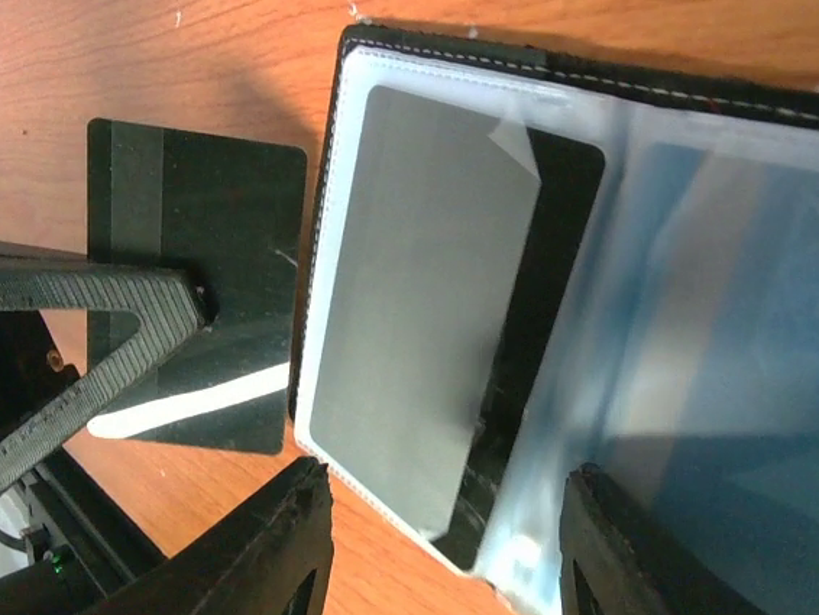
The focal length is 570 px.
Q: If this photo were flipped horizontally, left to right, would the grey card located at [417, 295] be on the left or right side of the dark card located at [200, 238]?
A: left
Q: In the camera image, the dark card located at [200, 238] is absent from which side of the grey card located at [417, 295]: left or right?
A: right
